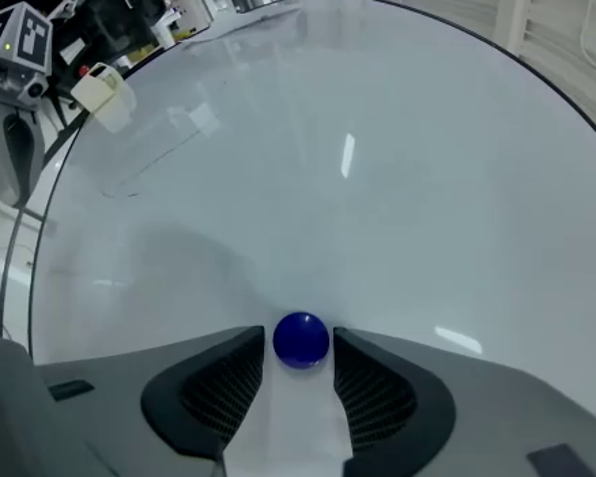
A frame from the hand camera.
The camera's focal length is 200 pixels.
* **the surface at <280, 238> → the surface at <369, 276> length (m):** 0.065
* **closer to viewer the surface at <280, 238> vs the surface at <399, 53>:** surface at <280, 238>
* **the surface at <310, 407> to the surface at <399, 53> straight line (m):** 0.390
* **point-to-point distance the surface at <391, 254>–the surface at <421, 185> (m):** 0.060
* **nearer to lens (the surface at <421, 185> / the surface at <310, 407>):** surface at <310, 407>
